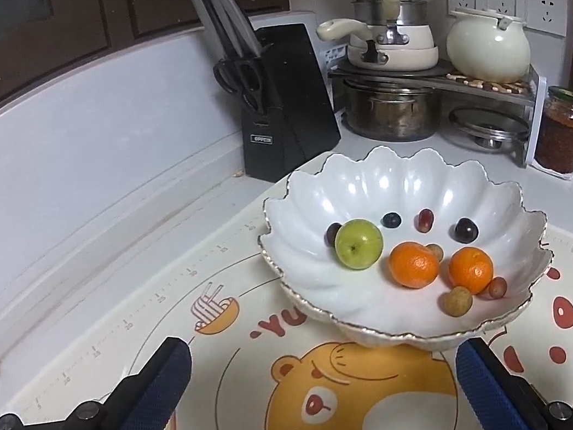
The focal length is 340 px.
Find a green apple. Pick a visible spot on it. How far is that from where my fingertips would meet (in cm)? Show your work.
Where the fingertips would meet: at (322, 334), depth ≈ 13.1 cm
Green apple: at (359, 243), depth ≈ 32.0 cm
Forward = object depth - fingertip depth = 32.0 - 13.1 = 18.9 cm
Right of the fingertips ≈ 3.5 cm
Down from the fingertips ≈ -3.8 cm
Distance = √(forward² + right² + down²) = √(18.9² + 3.5² + (-3.8)²) = 19.6 cm
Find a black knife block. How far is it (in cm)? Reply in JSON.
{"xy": [298, 127], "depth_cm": 48.3}
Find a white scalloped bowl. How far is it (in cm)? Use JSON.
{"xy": [377, 313], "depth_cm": 30.1}
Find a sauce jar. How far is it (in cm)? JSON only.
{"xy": [566, 122], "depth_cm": 43.1}
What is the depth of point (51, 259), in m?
0.331
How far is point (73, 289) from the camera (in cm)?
35.8
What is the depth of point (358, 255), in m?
0.323
